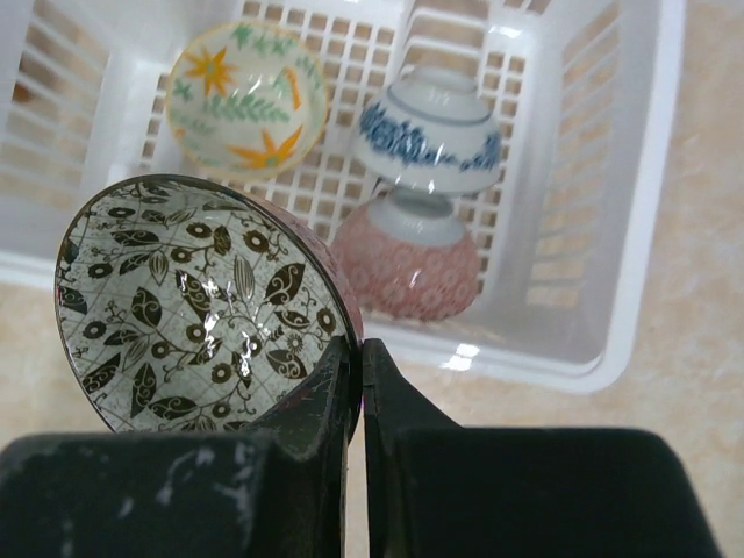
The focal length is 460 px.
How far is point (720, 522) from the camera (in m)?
0.406
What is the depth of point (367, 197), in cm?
39.1
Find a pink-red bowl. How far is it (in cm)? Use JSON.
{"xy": [407, 267], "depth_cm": 29.4}
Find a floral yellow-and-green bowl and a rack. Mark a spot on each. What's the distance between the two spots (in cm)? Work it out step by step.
Floral yellow-and-green bowl: pixel (247, 94), depth ≈ 38.7 cm
Rack: pixel (582, 233), depth ≈ 31.1 cm
Difference in the image plane ≈ 28.2 cm
Depth difference = 38.7 − 31.1 = 7.6 cm
Straight-line distance = √(difference in the image plane² + depth difference²) = √(28.2² + 7.6²) = 29.2 cm
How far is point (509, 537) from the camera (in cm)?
2.9
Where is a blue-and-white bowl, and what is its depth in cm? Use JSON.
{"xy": [430, 130], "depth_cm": 29.7}
